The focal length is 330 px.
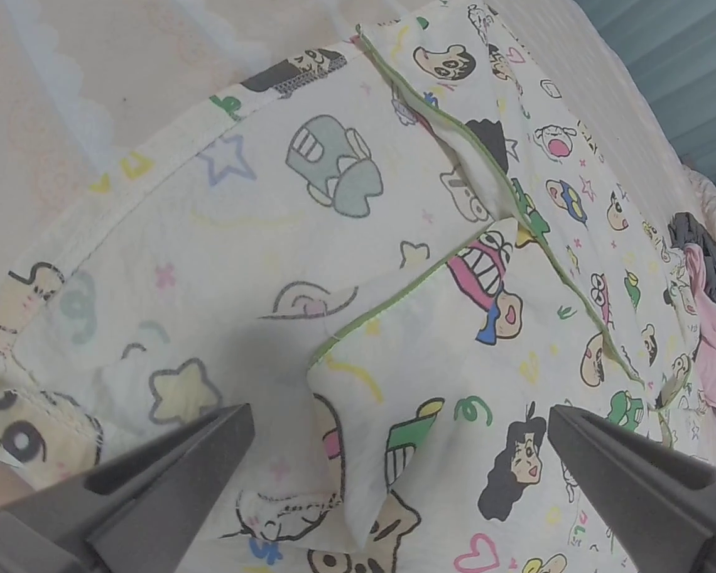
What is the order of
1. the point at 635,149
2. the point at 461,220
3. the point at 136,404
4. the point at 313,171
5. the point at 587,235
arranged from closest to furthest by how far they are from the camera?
the point at 136,404 → the point at 313,171 → the point at 461,220 → the point at 587,235 → the point at 635,149

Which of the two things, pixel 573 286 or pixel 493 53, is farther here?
pixel 493 53

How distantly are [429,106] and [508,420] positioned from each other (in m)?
0.170

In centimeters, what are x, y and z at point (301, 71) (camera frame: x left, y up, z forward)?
(2.9, 9.8, 13.2)

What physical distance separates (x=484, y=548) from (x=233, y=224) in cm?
17.2

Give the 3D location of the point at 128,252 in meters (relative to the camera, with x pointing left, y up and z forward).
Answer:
(0.073, 0.009, 0.092)

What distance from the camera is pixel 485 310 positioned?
0.502ft

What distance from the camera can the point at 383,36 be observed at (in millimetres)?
164

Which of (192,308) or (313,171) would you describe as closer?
(192,308)

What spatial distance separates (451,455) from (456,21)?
28.8 cm

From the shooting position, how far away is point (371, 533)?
106mm

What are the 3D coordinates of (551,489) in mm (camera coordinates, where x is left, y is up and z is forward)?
(-105, -119, 150)

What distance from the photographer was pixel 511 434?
14.4 cm

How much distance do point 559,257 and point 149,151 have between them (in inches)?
8.77

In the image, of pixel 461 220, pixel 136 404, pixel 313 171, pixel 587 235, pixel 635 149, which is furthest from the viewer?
pixel 635 149

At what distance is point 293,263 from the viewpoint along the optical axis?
0.116 meters

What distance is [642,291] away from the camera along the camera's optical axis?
0.260m

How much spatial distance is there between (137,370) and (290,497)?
62 mm

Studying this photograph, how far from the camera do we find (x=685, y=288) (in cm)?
31.7

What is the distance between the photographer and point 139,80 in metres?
0.104

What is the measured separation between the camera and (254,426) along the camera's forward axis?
3.89 inches

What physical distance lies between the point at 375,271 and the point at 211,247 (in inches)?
2.47

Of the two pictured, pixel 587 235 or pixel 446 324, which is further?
pixel 587 235
